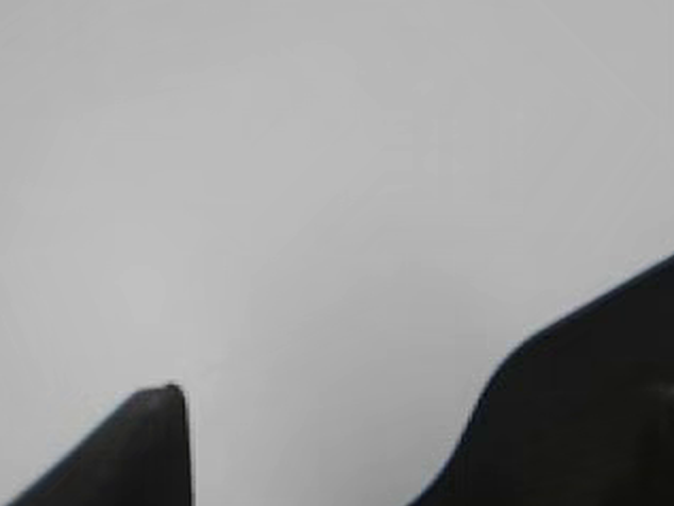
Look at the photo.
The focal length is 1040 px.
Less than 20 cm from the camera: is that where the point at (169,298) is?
no
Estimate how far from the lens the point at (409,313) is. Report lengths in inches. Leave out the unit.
13
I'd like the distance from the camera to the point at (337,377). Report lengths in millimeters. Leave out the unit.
319
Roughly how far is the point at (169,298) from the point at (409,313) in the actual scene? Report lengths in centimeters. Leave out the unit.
7
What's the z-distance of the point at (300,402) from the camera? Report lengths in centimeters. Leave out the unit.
32
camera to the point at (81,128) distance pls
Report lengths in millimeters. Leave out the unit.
346
